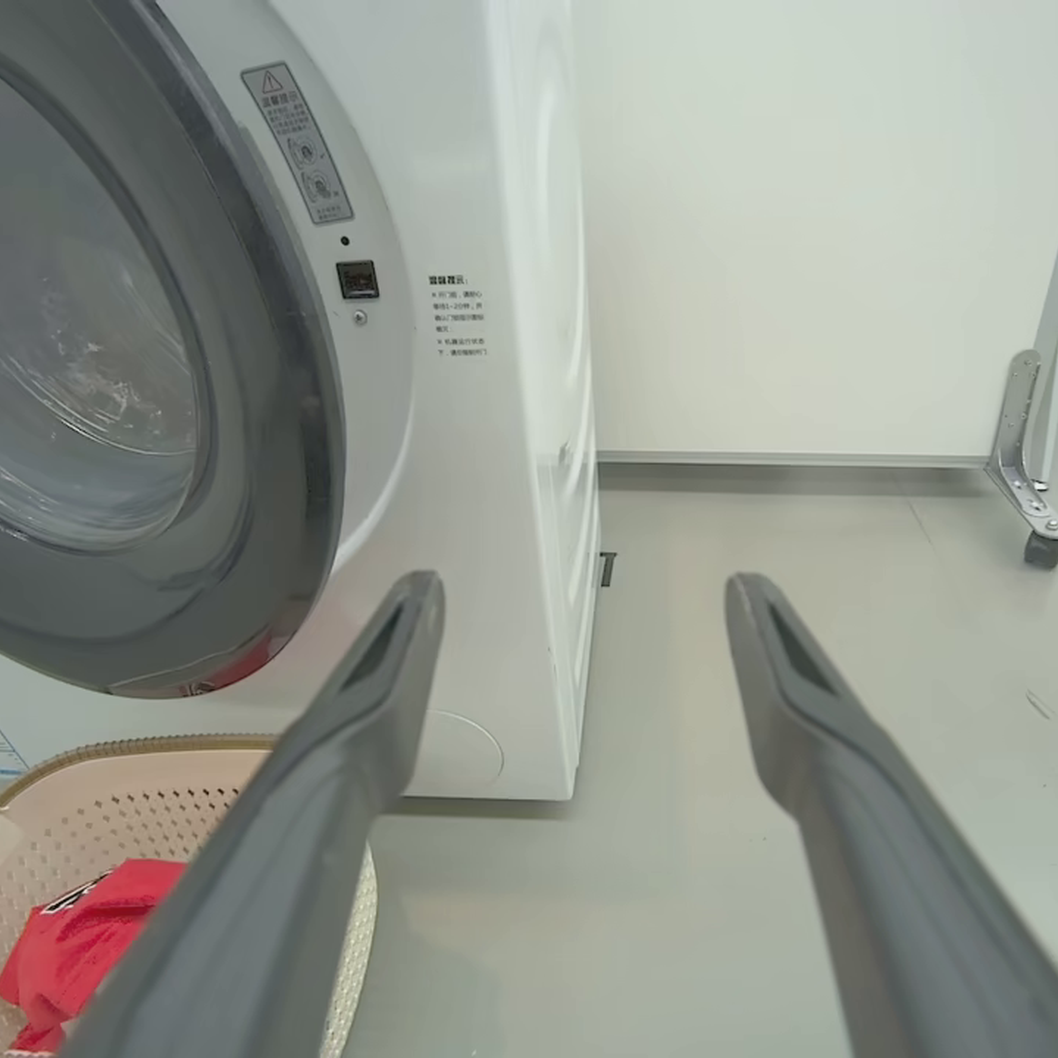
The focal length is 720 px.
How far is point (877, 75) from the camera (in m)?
0.769
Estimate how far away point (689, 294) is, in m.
0.934
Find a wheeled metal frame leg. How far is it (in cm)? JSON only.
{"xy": [1048, 538], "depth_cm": 86.5}
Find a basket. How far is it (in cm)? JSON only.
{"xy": [127, 798], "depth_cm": 55.0}
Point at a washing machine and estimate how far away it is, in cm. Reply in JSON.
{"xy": [140, 181], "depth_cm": 29.5}
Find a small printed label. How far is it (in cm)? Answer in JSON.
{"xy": [460, 321], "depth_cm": 39.0}
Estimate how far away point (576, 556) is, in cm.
61.4
